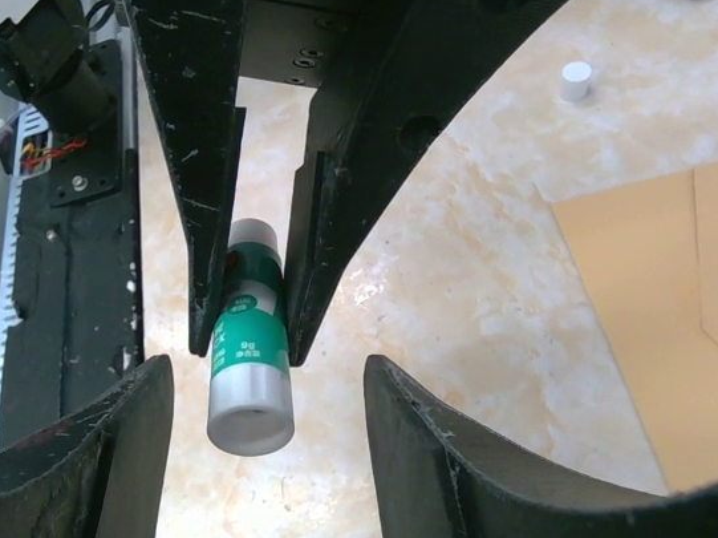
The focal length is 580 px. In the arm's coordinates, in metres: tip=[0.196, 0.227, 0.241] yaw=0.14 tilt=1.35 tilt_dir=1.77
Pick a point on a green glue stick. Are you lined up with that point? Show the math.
Green glue stick: pixel (250, 424)
Spot straight below the gripper: (269, 368)
Offset right in the image ≈ 0.000 m
Offset up in the image ≈ -0.019 m
Image right, in the arm's axes = (cos(yaw), sin(yaw)) = (cos(0.14), sin(0.14)) = (0.990, 0.140)
Image up, in the arm's axes = (-sin(yaw), cos(yaw)) = (-0.140, 0.990)
Move = offset right × image right + offset up × image up = 0.000 × (0.990, 0.140) + (-0.019) × (-0.140, 0.990) = (0.003, -0.019) m
Goal = tip + move = (0.196, 0.227) + (0.003, -0.019) = (0.199, 0.208) m
Distance to move = √(0.003² + (-0.019)²) = 0.019 m
Lined up (within 0.02 m)? 0.019 < 0.02, so yes
